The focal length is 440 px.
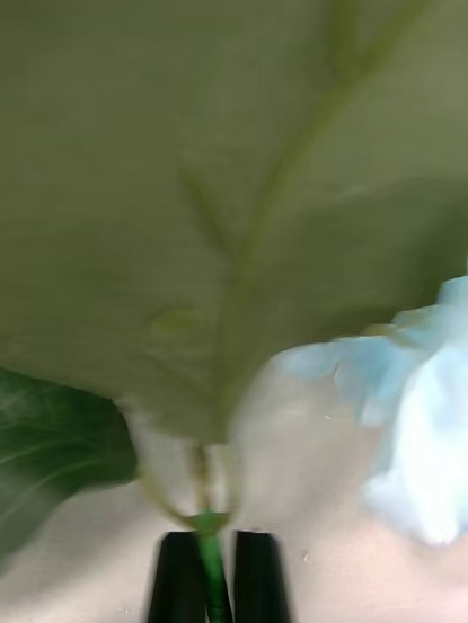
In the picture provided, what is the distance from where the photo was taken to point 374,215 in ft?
0.443

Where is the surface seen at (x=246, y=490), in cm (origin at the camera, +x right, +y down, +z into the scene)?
(0.3, 5.0, 12.1)

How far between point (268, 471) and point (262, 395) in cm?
2.1

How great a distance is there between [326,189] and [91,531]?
0.371 ft

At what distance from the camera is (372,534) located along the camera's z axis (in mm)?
131

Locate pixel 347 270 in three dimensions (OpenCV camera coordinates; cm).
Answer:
(3.3, -1.2, 13.2)

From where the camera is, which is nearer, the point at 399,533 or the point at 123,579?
the point at 123,579

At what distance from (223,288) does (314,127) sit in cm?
5.5

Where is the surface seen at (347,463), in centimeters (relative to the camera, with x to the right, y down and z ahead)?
(3.4, 4.6, 13.2)

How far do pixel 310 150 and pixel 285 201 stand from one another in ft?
0.057

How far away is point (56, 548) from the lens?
0.104 metres

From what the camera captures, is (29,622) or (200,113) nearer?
(29,622)

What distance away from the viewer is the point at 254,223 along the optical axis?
125mm

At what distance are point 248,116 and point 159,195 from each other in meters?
0.034

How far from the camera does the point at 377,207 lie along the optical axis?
135 mm

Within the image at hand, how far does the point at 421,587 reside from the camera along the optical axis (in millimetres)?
133

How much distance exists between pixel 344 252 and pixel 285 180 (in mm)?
27

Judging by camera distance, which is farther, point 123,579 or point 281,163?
point 281,163

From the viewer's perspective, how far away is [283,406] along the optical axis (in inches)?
5.09

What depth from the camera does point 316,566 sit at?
0.124m

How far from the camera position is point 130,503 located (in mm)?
109
